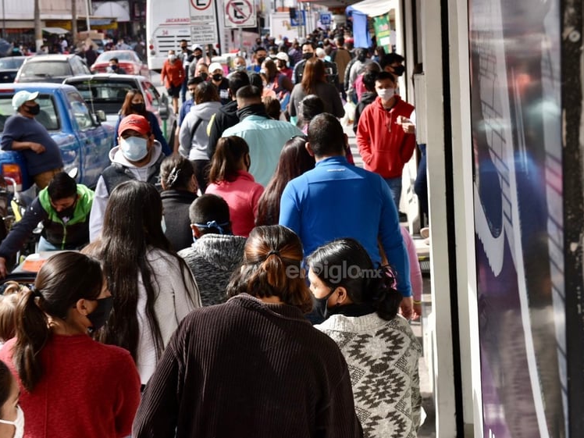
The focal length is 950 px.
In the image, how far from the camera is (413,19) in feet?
34.8

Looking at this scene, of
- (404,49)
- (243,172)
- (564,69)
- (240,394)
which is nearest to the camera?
(564,69)

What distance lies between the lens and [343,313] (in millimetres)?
3815

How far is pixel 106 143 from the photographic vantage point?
1337 centimetres

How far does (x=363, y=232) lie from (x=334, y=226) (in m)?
0.16

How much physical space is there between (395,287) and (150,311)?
1651mm

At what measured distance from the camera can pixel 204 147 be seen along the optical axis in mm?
9117

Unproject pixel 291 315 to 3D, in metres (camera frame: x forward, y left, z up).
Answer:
(3.04, 0.00, -0.31)

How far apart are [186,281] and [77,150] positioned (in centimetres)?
810

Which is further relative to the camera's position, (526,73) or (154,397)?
(154,397)

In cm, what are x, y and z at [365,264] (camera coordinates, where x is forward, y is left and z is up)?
(389, -30, -19)

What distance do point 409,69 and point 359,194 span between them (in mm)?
6804

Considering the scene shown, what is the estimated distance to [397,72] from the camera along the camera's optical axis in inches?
374

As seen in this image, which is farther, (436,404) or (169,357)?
(436,404)

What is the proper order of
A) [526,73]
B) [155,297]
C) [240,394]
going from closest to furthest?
[526,73]
[240,394]
[155,297]

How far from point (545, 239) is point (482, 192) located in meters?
0.98

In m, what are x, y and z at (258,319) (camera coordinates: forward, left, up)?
(2.97, 0.10, -0.31)

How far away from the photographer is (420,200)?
854cm

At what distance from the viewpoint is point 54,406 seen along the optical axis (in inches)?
128

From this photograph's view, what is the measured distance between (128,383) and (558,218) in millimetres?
2148

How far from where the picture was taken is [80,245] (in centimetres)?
664

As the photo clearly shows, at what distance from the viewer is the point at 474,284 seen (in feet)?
11.9

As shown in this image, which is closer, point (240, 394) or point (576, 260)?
point (576, 260)
